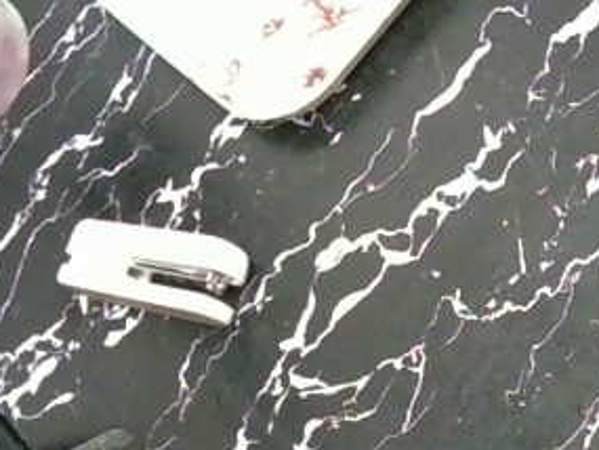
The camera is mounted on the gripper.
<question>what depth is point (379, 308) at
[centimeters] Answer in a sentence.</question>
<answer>It's roughly 43.0 cm from the lens.</answer>
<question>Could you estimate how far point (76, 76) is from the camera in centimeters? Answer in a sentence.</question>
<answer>The depth is 59.6 cm.</answer>
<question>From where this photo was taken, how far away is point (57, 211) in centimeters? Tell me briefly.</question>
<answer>Around 56.3 cm.</answer>
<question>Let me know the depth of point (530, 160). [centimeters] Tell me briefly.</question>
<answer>Roughly 41.8 cm from the viewpoint.</answer>
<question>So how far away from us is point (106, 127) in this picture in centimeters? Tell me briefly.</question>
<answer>56.7 cm from the camera.</answer>
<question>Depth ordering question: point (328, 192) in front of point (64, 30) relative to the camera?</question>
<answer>Yep</answer>
